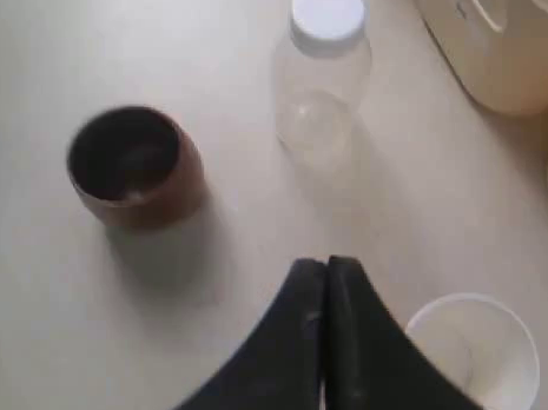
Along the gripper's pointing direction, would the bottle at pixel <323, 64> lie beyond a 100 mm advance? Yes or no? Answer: Yes
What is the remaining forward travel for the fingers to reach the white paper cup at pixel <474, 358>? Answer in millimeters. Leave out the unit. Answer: 203
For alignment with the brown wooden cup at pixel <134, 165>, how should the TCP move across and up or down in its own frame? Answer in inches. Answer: left 4.9; down 2.9
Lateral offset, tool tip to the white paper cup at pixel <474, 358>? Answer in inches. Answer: right 3.8
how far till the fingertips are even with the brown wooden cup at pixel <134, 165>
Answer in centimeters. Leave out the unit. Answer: 25.4
